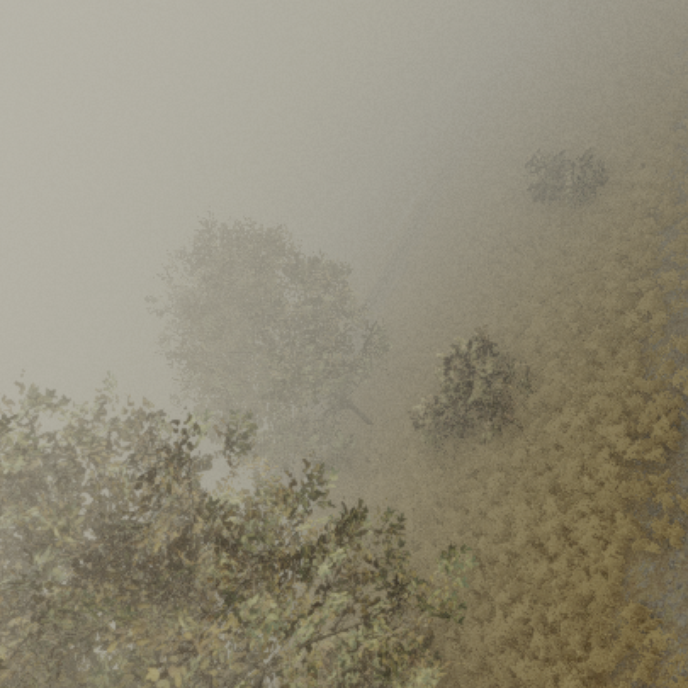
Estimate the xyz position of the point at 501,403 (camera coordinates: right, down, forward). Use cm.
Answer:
(597, 226, 2013)

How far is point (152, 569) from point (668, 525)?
11444mm

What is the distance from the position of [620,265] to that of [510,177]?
22.4m

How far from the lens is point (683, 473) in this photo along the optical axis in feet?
43.9

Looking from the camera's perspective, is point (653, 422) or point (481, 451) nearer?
point (653, 422)

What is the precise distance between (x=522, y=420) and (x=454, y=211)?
32.6 metres

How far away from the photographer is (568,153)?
34.7 meters

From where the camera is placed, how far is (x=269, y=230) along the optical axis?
25.9m

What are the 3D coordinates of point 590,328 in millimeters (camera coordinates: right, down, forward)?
(9527, -559, 20699)

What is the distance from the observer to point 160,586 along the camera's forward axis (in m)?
8.62

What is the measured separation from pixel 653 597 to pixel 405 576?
5.95 meters

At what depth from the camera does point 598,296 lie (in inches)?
821

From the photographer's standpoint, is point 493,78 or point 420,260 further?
point 493,78

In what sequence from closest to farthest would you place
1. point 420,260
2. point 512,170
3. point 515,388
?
point 515,388
point 512,170
point 420,260

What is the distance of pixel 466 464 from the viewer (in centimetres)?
2070

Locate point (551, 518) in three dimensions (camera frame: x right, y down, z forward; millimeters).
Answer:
(6300, 5309, 16045)

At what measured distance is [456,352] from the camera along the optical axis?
2002 cm

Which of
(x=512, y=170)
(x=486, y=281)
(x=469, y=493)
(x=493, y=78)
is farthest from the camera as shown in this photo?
(x=493, y=78)

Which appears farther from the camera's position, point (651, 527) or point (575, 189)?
point (575, 189)

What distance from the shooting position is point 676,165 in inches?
895

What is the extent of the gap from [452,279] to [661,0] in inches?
1063
